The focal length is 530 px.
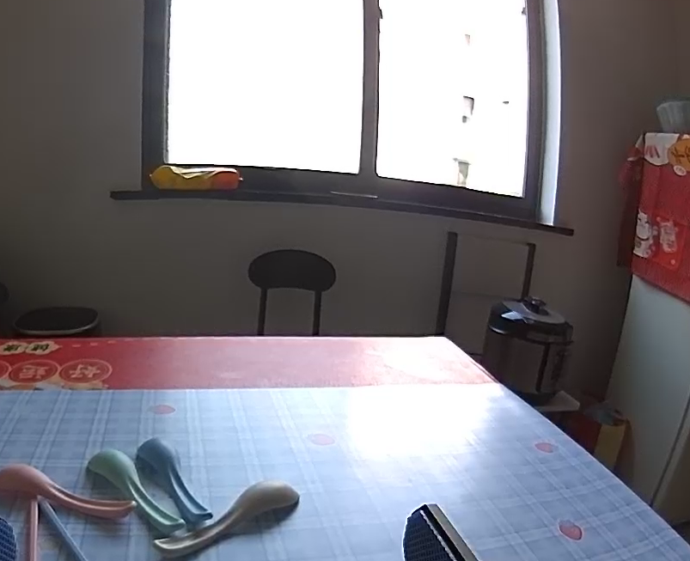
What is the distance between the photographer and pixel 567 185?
1851mm

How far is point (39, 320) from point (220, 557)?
115.2 cm

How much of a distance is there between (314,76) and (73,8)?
769 millimetres

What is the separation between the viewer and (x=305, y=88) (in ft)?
5.393

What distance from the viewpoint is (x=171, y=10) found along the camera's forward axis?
1.456m

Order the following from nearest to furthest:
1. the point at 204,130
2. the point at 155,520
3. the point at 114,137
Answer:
the point at 155,520 → the point at 114,137 → the point at 204,130

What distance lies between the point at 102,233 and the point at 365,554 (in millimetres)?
1283

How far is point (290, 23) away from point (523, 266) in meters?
1.120

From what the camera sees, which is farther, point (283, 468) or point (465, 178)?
point (465, 178)

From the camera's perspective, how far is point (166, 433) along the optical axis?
1.655 feet

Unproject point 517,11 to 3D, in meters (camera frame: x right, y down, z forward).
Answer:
(0.743, -1.073, 1.851)

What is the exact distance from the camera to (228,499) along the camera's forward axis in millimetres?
409

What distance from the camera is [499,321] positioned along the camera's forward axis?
4.961 ft

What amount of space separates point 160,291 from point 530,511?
1.254 meters

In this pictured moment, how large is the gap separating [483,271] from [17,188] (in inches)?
58.40

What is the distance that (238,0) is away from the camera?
4.985 feet

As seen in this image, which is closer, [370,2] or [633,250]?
[370,2]

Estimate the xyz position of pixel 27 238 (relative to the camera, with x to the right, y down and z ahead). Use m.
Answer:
(-0.878, -0.150, 1.312)

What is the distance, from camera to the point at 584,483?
499 millimetres

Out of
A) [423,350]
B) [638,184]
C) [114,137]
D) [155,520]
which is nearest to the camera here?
[155,520]

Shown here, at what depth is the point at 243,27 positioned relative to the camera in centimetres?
154.2

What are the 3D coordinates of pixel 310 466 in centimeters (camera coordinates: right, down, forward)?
(-2.9, 17.3, 47.9)

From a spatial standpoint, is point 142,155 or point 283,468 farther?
point 142,155
